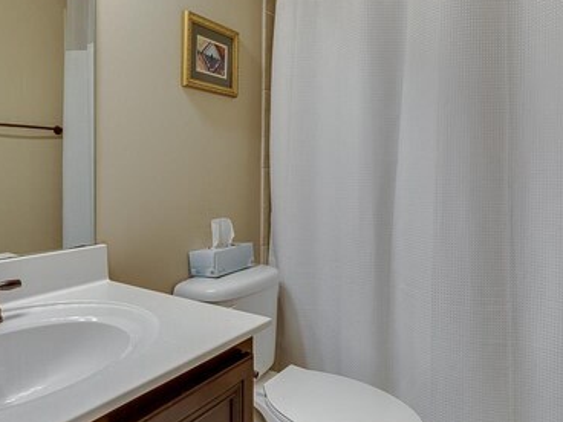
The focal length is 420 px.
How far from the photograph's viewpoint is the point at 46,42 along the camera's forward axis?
92cm

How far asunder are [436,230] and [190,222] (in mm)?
734

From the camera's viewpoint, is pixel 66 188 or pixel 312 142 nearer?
pixel 66 188

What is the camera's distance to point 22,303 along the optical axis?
855mm

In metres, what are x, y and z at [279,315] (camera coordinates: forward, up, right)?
(1.61, -0.39, -0.02)

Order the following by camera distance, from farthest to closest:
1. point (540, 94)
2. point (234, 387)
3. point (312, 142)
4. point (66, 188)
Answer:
1. point (312, 142)
2. point (540, 94)
3. point (66, 188)
4. point (234, 387)

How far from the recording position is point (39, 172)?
934mm

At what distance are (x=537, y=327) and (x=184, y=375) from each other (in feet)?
3.16

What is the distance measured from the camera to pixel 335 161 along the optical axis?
4.82 feet

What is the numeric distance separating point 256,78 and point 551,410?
4.45 feet

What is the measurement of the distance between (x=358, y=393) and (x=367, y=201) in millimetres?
567

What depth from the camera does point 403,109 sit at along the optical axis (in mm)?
1327

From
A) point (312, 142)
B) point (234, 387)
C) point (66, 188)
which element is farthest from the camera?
point (312, 142)

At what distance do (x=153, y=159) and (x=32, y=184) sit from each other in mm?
359

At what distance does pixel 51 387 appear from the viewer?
75 centimetres

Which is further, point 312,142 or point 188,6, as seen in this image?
point 312,142

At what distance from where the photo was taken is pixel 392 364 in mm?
1435

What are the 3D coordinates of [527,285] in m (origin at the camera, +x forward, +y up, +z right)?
(1.23, -0.19, 0.63)

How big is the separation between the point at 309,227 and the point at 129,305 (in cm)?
81

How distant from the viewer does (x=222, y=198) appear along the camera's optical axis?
150 cm

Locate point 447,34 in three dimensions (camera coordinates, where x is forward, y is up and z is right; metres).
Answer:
(1.22, 0.49, 0.45)

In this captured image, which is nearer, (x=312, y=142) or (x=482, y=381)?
(x=482, y=381)

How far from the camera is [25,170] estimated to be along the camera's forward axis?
0.91m
